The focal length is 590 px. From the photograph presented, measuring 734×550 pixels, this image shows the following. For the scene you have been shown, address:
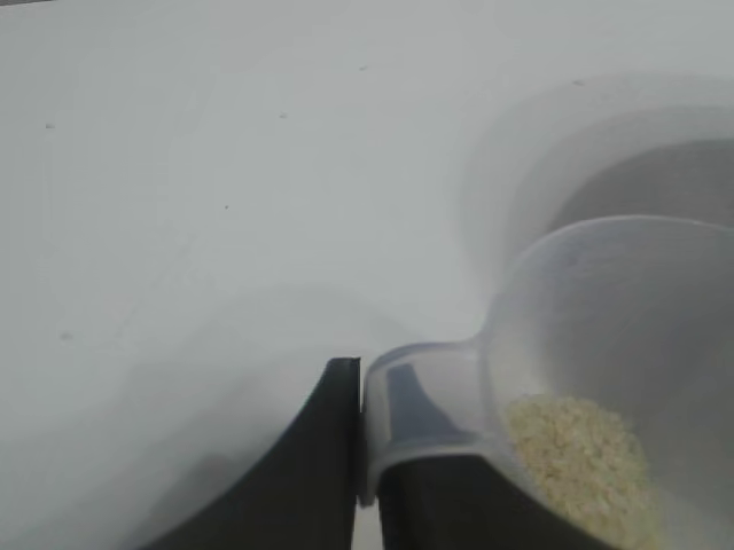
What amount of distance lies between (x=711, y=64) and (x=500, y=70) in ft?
0.37

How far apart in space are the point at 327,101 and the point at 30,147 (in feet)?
0.42

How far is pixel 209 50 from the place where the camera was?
301 millimetres

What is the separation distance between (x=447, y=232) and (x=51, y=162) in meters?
0.16

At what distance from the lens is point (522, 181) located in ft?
0.80

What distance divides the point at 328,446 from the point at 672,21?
35.6 cm

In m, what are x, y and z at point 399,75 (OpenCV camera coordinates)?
(0.013, -0.092, 0.295)

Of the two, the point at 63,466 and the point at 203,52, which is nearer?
the point at 63,466

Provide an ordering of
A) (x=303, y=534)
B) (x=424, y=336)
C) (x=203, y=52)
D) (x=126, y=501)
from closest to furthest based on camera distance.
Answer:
(x=303, y=534)
(x=126, y=501)
(x=424, y=336)
(x=203, y=52)

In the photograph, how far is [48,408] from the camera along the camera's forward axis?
0.563 feet

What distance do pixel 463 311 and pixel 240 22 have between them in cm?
21.5

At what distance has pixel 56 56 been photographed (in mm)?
291

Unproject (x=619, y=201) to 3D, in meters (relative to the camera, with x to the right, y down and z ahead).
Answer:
(0.099, -0.024, 0.239)

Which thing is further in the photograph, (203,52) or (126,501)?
(203,52)

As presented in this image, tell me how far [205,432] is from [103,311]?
0.06 meters

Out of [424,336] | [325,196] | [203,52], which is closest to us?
[424,336]

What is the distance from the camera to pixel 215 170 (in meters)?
0.24

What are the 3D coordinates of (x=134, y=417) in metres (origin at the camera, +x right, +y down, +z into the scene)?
(-0.068, 0.045, 0.170)

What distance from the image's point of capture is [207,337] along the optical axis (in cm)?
18.9

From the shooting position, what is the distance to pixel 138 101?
0.889 ft

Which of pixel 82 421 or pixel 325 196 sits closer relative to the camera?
pixel 82 421

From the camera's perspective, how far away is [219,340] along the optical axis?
0.19 metres

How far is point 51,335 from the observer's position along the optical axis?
18.8cm
